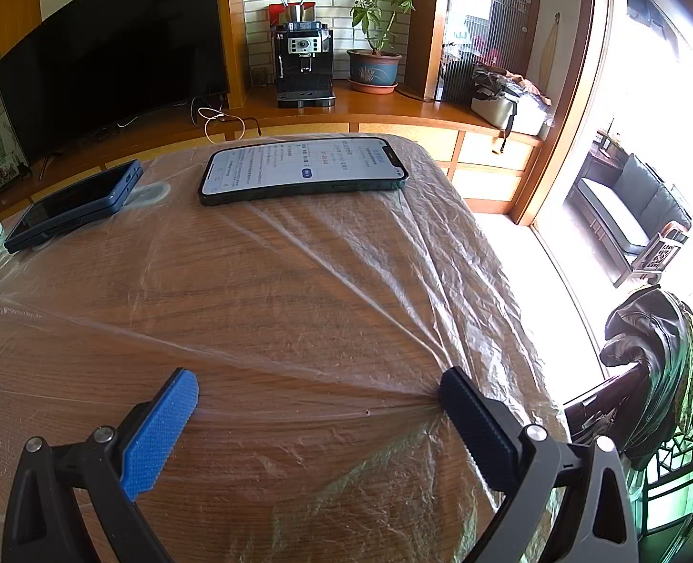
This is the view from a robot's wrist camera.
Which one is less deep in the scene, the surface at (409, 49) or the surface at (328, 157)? I'd say the surface at (328, 157).
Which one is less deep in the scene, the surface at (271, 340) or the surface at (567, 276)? I'd say the surface at (271, 340).
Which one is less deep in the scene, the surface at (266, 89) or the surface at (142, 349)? I'd say the surface at (142, 349).
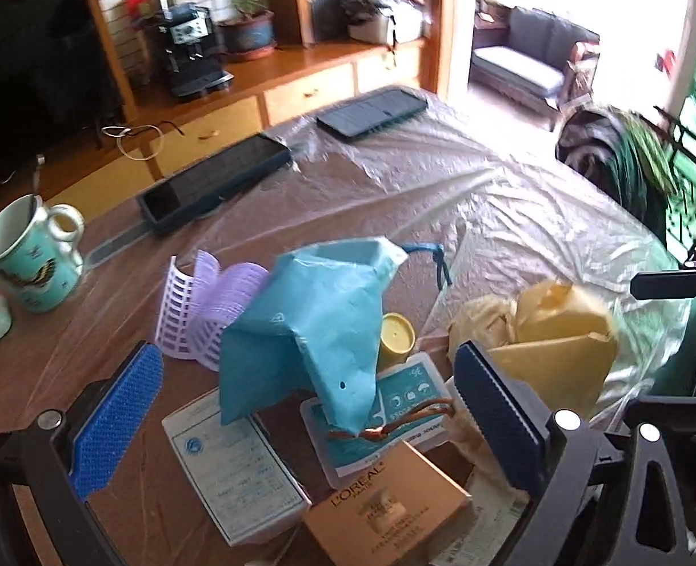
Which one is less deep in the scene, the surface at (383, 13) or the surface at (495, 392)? I'd say the surface at (495, 392).
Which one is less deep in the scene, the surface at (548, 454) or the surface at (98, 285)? I'd say the surface at (548, 454).
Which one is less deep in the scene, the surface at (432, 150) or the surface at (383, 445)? I'd say the surface at (383, 445).
